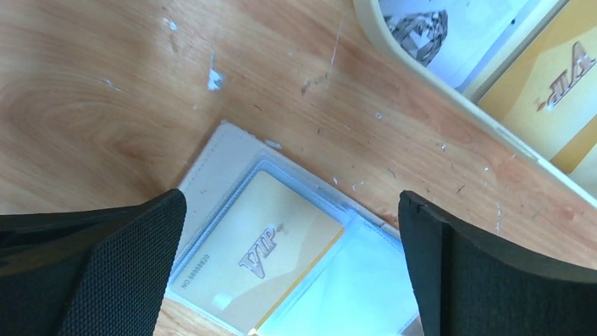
Lateral offset, tool tip to the yellow credit card located at (275, 234)? No need to be exact. Tell me briefly. Approximately 1 centimeter left.
